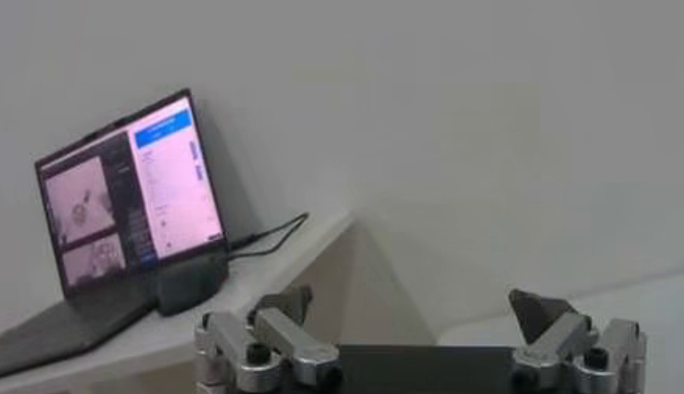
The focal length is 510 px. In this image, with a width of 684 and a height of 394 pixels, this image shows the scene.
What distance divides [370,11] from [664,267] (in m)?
0.491

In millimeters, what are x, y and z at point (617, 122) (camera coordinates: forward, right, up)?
(577, 329, 89)

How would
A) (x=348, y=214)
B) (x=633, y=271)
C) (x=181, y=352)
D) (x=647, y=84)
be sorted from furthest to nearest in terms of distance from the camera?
(x=348, y=214), (x=633, y=271), (x=647, y=84), (x=181, y=352)

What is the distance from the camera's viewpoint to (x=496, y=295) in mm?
694

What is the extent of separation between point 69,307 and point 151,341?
398 mm

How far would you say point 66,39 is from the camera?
85.6cm

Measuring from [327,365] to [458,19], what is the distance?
554 millimetres

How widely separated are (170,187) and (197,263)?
0.245 metres

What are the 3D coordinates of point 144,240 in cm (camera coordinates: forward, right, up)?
(83.0, -30.3, -6.6)

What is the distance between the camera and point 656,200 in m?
0.582

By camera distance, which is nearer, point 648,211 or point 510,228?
point 648,211

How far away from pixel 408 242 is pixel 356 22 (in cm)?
30.9

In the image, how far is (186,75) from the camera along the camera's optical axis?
791 mm

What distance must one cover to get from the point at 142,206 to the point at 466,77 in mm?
530

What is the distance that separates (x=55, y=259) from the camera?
0.931m

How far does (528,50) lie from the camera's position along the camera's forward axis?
1.950 feet

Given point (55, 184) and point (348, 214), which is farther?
point (55, 184)

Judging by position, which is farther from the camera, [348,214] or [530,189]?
[348,214]

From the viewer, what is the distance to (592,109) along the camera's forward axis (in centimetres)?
58.4

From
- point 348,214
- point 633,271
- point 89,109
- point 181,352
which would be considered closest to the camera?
point 181,352

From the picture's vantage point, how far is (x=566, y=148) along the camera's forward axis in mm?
608

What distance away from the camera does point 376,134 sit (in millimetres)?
700

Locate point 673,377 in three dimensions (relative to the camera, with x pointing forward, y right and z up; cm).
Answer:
(44.2, 30.2, -16.5)
